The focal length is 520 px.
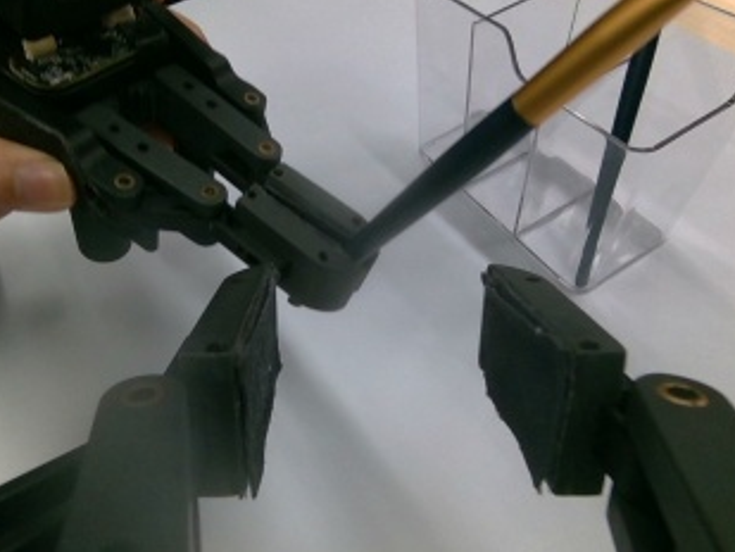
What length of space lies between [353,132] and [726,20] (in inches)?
7.40

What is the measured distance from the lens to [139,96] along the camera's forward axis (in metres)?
0.157

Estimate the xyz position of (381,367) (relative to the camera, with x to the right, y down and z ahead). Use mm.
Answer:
(6, 40, 227)

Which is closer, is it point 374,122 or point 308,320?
point 308,320

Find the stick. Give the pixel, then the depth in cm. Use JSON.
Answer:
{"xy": [500, 120], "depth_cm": 9.3}

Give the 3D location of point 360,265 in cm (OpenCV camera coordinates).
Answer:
(-0.2, -0.3, 14.3)

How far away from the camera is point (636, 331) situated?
0.226 meters

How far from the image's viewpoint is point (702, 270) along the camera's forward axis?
0.791ft

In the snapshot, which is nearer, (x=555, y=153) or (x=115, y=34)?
(x=115, y=34)

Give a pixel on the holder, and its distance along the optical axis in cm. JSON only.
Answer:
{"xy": [721, 89], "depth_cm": 19.7}

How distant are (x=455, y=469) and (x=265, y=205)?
127 millimetres

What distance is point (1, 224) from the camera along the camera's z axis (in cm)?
30.3

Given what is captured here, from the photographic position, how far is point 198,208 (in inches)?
5.41

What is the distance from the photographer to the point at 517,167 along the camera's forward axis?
8.98 inches

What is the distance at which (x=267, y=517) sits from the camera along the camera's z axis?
0.641 ft

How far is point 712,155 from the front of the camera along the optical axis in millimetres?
203

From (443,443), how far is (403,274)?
3.27 inches

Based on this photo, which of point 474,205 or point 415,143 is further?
point 415,143

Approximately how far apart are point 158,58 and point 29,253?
191mm
